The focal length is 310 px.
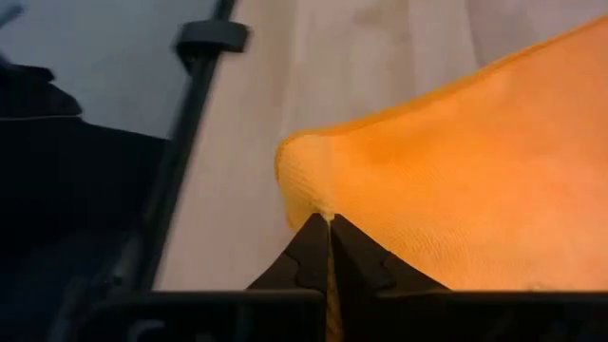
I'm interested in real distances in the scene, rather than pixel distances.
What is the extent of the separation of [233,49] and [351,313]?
231 mm

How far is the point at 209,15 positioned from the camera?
0.956 feet

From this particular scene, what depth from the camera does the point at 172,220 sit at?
0.192 metres

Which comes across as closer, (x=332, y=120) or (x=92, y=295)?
(x=92, y=295)

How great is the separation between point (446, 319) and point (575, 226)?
0.181m

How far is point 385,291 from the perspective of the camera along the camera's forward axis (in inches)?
2.28

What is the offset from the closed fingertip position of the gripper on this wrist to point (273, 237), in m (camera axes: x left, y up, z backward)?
(0.028, -0.021, -0.074)

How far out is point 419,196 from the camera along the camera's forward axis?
0.171 meters

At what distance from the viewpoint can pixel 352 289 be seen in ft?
0.248

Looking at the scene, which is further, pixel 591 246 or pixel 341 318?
pixel 591 246

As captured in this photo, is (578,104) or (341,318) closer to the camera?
(341,318)

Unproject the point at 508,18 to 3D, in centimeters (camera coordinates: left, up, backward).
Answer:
(-16.8, 12.5, -24.6)

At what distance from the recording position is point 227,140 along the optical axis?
0.707 ft

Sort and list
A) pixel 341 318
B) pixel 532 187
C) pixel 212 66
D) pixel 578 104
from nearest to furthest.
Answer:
pixel 341 318 → pixel 532 187 → pixel 578 104 → pixel 212 66

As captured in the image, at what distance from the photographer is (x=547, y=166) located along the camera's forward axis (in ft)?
0.585

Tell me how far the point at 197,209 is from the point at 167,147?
55 millimetres

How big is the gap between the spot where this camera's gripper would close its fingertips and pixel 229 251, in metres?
0.094

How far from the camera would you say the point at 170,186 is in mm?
203

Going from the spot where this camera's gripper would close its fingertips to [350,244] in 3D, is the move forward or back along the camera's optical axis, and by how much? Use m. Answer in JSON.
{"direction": "back", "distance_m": 0.029}

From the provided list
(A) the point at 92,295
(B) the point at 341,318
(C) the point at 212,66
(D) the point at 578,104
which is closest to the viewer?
(B) the point at 341,318

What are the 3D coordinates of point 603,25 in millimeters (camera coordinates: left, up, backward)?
(-223, 109, -226)

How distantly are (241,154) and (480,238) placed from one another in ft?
0.499

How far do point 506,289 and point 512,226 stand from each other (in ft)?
0.111

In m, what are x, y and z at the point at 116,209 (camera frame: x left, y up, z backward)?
(0.120, -0.024, -0.197)

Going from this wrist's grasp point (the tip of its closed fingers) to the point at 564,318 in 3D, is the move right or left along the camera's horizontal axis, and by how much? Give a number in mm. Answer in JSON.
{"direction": "right", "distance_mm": 20}

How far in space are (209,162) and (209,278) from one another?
0.076 meters

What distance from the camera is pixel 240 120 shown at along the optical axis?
8.75 inches
